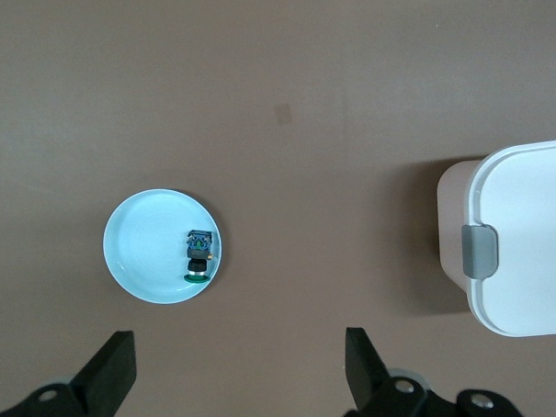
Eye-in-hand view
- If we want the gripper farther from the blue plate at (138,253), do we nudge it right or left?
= right
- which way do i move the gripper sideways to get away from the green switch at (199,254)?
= right
